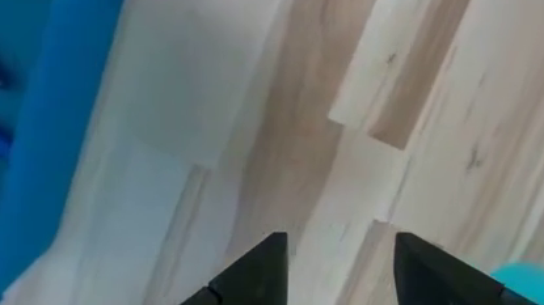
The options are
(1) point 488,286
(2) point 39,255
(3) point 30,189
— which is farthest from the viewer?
(2) point 39,255

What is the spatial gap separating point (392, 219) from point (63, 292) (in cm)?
18.3

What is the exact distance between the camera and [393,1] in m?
0.21

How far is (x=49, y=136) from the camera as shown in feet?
0.61

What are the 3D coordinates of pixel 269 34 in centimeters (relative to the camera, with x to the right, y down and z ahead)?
(-0.1, -5.9, 21.9)

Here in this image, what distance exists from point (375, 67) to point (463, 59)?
47mm

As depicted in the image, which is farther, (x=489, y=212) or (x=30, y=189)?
(x=489, y=212)

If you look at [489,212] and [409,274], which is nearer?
[409,274]

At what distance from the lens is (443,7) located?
0.704 feet

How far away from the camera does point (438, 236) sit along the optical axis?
0.23 meters

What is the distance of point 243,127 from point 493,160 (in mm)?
136

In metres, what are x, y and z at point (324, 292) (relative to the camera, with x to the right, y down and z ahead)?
(0.029, 0.078, 0.230)

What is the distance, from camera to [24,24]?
223 millimetres

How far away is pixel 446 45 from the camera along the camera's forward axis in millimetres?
216

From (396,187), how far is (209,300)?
0.567 ft

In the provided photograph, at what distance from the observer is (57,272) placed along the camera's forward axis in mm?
234

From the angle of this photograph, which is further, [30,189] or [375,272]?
[375,272]

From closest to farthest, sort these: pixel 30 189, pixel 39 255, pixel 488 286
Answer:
pixel 488 286, pixel 30 189, pixel 39 255

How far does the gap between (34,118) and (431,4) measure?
7.38 inches

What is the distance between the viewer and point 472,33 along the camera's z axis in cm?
21.5

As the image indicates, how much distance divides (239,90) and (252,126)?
19 mm

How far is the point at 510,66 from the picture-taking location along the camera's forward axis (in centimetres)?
21.6

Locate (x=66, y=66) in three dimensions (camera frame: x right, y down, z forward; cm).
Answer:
(-8.2, -3.4, 18.0)
